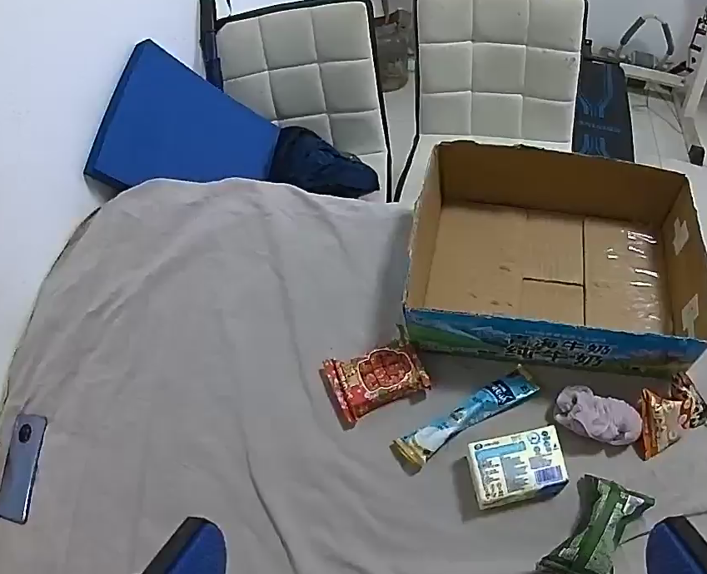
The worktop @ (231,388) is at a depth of 57 cm.
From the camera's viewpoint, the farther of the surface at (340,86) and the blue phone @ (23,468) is the surface at (340,86).
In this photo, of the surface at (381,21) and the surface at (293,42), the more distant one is the surface at (381,21).
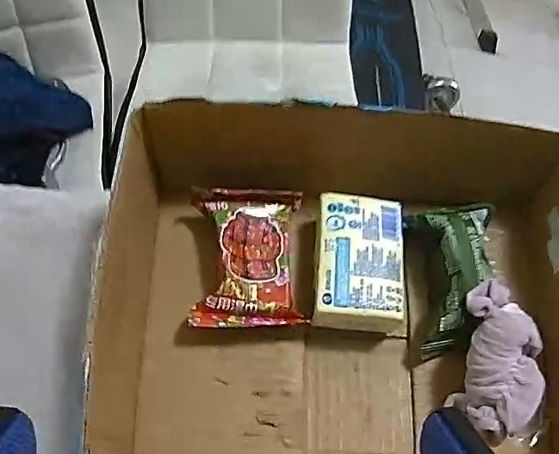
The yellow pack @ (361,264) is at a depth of 36 cm.
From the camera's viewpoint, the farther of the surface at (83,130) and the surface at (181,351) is the surface at (83,130).
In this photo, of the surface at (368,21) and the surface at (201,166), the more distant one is the surface at (368,21).
